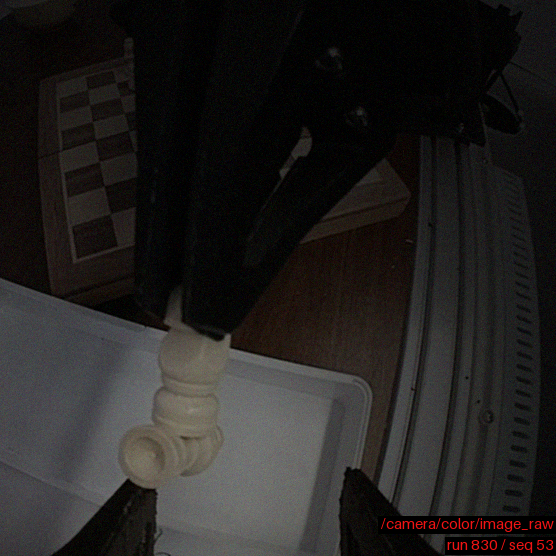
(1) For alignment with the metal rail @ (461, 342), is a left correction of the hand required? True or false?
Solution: False.
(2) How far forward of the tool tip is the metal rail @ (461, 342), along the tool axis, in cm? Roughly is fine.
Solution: Along the tool axis, the metal rail @ (461, 342) sits beyond the tool tip by 17 cm.
